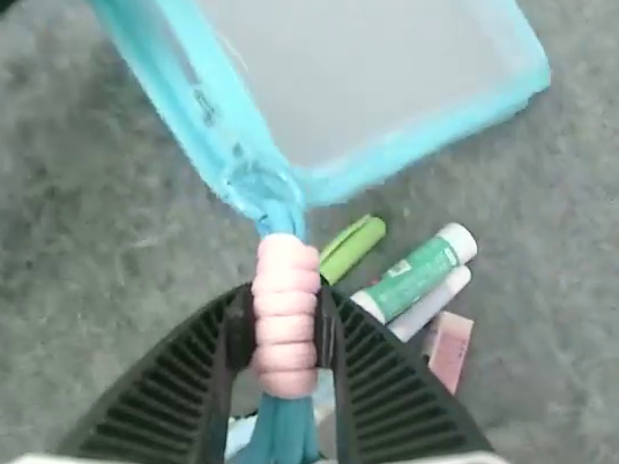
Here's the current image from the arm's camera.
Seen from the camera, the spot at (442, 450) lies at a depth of 0.084 m.
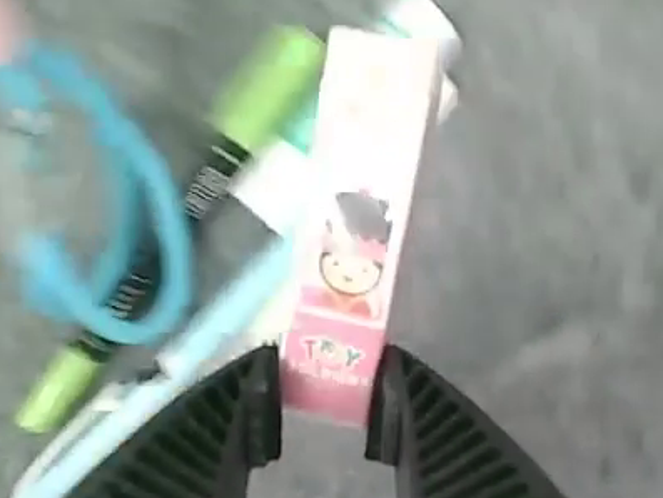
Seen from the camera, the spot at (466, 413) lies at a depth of 0.112 m.
